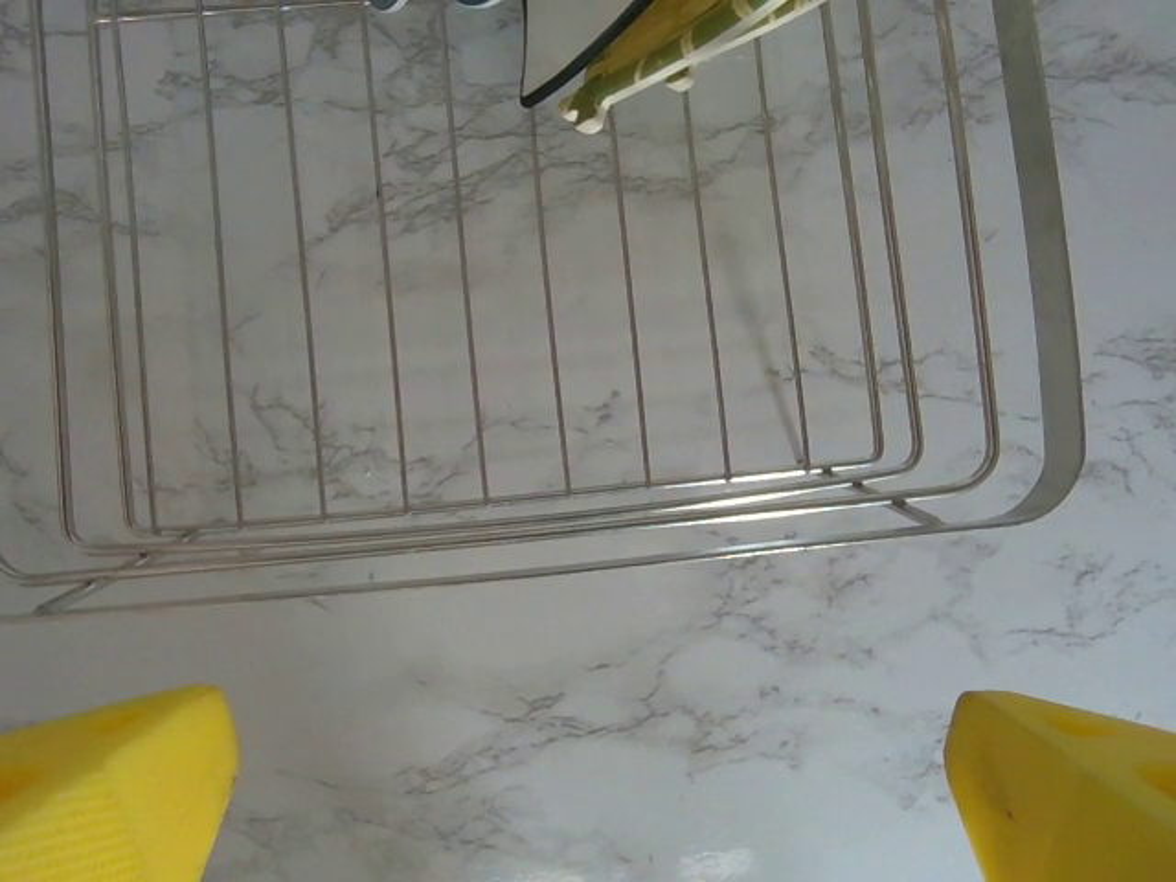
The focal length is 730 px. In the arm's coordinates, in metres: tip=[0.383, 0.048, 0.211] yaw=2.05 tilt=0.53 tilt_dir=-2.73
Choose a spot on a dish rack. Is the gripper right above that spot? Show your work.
Dish rack: pixel (381, 329)
Spot straight below the gripper: (573, 583)
Error right in the image ≈ -0.078 m
Error up in the image ≈ 0.101 m
Image right, in the arm's axes = (cos(yaw), sin(yaw)) = (cos(2.05), sin(2.05)) = (-0.461, 0.887)
Image up, in the arm's axes = (-sin(yaw), cos(yaw)) = (-0.887, -0.461)
Move = error right × image right + error up × image up = -0.078 × (-0.461, 0.887) + 0.101 × (-0.887, -0.461) = (-0.054, -0.116) m
New position = tip + move = (0.383, 0.048) + (-0.054, -0.116) = (0.329, -0.068) m
Length of the move = √((-0.054)² + (-0.116)²) = 0.128 m
Lined up (within 0.02 m)? 0.128 ≥ 0.02, so no
